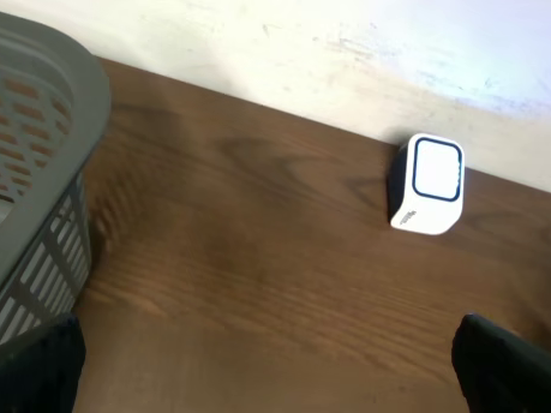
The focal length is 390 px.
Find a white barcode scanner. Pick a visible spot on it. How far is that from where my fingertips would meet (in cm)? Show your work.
Where the fingertips would meet: at (261, 335), depth ≈ 9.5 cm
White barcode scanner: at (429, 161), depth ≈ 53.8 cm
Forward = object depth - fingertip depth = 53.8 - 9.5 = 44.3 cm
Right of the fingertips ≈ 22.7 cm
Down from the fingertips ≈ -8.3 cm
Distance = √(forward² + right² + down²) = √(44.3² + 22.7² + (-8.3)²) = 50.5 cm
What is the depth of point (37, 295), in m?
0.31
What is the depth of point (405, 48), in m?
0.50
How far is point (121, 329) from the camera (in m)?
0.43
